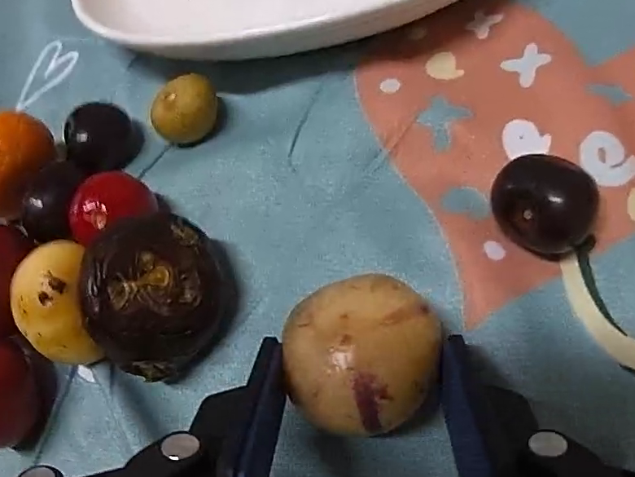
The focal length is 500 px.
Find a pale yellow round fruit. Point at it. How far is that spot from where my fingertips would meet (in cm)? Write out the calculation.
Where the fingertips would meet: pixel (370, 363), depth ~ 12.9 cm
Pale yellow round fruit: pixel (363, 365), depth ~ 10.8 cm
Forward = object depth - fingertip depth = 10.8 - 12.9 = -2.1 cm
Right of the fingertips ~ -0.2 cm
Down from the fingertips ~ -0.5 cm
Distance = sqrt(forward**2 + right**2 + down**2) = sqrt((-2.1)**2 + (-0.2)**2 + (-0.5)**2) = 2.2 cm
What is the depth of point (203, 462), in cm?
7.4
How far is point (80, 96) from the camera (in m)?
0.21
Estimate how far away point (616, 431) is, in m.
0.11
